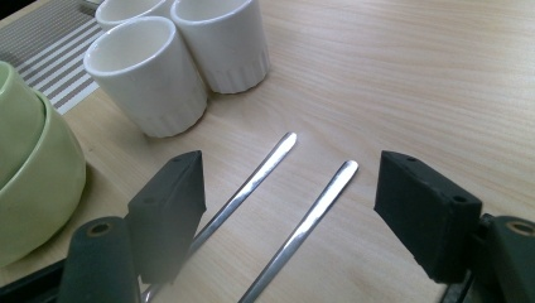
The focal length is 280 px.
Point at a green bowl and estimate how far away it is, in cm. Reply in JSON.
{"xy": [42, 192], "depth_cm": 14.8}
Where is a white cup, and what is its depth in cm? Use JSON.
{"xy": [121, 56], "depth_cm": 20.0}
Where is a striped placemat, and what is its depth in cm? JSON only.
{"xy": [47, 39], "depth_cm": 36.3}
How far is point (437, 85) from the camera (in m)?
0.199
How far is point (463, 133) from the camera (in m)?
0.173
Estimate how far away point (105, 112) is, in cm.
25.0
